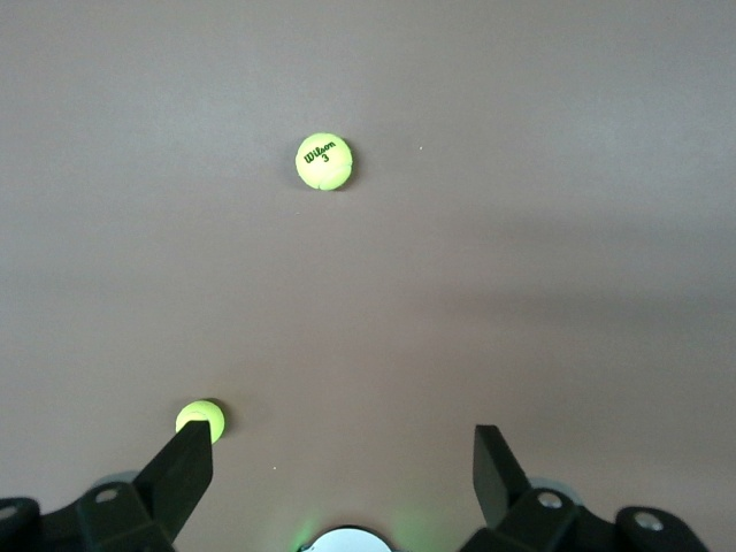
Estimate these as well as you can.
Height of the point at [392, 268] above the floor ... 0.0cm
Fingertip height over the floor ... 45.8cm
